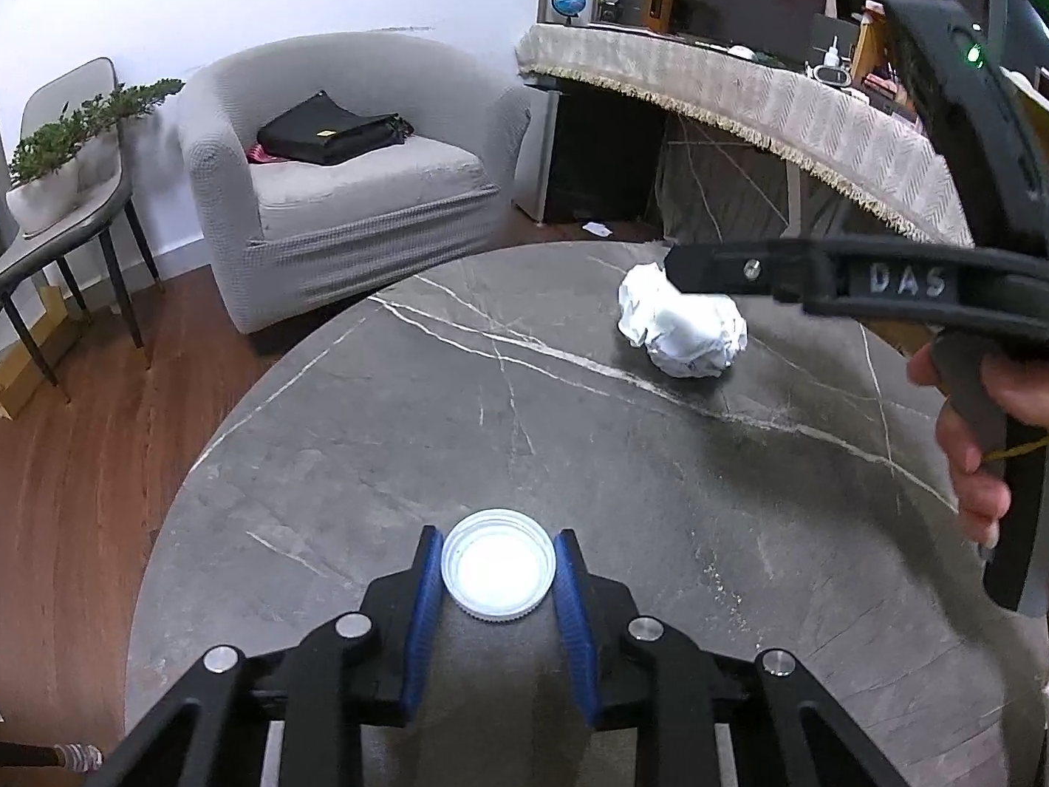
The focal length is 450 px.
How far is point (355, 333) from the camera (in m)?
0.196
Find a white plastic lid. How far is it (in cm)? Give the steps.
Location: (499, 567)
Endpoints: (499, 508), (499, 622)
Size in pixels = 622 - 508 = 114 px
Real size ~ 3.2 cm
Depth = focal length * real size / size in pixels = 450 * 3.2 / 114 = 12.6 cm
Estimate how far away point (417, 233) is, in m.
0.875
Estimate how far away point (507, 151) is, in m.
0.843
